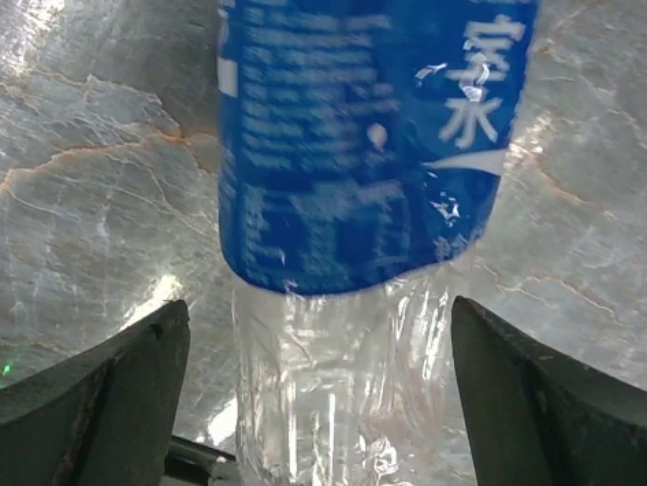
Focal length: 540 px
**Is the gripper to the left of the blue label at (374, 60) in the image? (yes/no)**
Yes.

